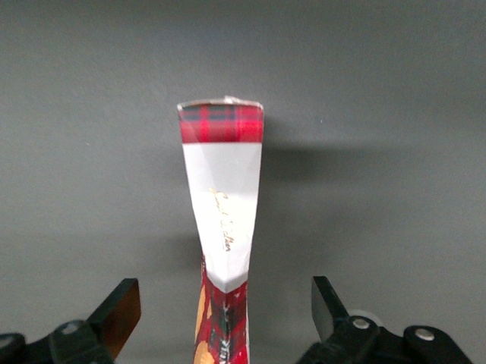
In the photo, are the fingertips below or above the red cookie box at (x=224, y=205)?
below
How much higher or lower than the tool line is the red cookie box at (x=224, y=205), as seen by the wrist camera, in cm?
up: 4.5 cm
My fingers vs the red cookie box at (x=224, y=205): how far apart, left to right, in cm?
right: 0.2 cm
